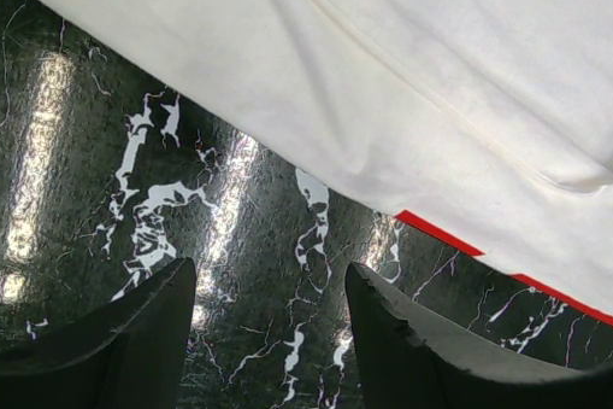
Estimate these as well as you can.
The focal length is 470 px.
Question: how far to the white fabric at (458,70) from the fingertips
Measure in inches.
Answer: 7.3 inches

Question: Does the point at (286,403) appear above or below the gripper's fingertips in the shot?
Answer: below

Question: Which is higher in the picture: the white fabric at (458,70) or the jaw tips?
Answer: the white fabric at (458,70)

